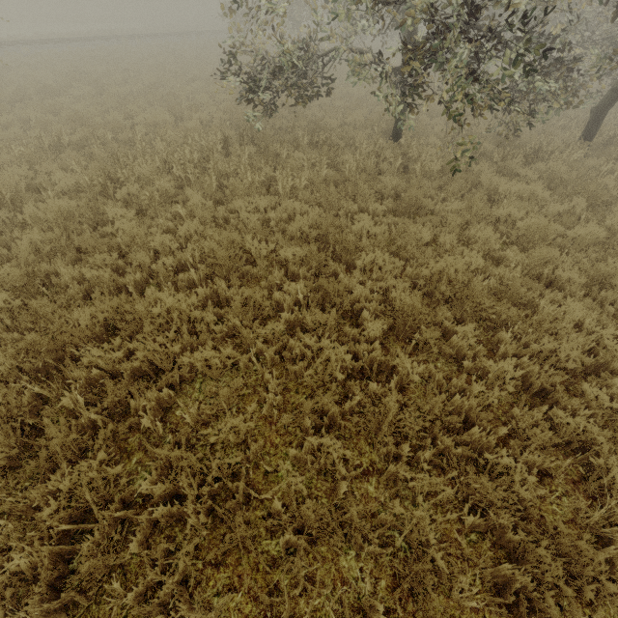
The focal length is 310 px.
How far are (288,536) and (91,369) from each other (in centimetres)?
310

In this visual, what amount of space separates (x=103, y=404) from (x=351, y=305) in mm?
3537

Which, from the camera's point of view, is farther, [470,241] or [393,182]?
[393,182]

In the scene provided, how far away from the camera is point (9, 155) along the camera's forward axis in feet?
26.5

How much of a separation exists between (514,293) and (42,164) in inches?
448

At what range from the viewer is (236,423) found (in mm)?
3127

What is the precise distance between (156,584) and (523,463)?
369 cm

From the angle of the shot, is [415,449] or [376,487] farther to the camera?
[415,449]

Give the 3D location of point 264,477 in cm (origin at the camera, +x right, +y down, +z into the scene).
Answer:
(-48, 179, 329)

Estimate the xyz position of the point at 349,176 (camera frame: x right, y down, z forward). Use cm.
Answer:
(96, -319, 743)

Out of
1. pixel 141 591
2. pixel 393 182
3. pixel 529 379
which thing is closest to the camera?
pixel 141 591

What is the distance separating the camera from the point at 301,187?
736 cm

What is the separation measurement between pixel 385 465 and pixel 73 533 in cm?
311

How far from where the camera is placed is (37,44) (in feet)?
77.9

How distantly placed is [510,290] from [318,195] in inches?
174

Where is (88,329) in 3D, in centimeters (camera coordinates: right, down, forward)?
(-281, 26, 394)

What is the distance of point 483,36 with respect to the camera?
16.7 ft

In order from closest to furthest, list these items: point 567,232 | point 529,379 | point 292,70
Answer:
point 529,379 < point 567,232 < point 292,70

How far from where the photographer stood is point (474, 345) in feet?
14.6

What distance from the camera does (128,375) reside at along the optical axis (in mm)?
3906

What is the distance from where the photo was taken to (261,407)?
12.6ft

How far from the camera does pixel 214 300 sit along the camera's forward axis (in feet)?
16.7

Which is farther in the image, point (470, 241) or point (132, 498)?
point (470, 241)
